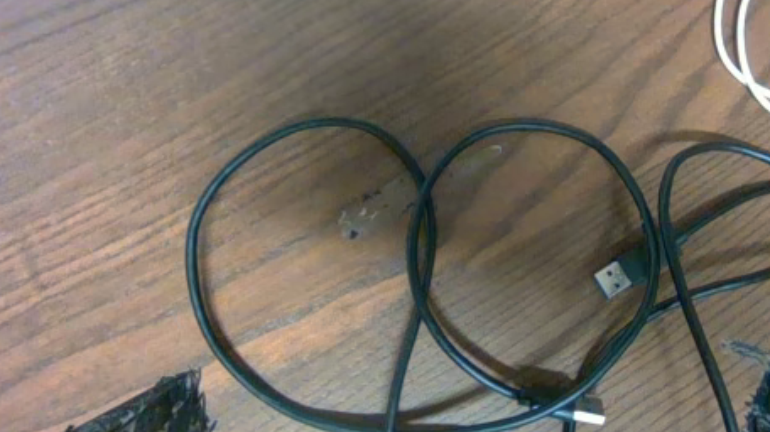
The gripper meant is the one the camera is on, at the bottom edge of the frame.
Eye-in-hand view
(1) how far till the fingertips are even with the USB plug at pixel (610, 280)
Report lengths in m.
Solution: 0.138
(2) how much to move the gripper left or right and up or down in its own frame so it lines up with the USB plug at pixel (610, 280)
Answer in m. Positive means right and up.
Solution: [+0.063, -0.051]
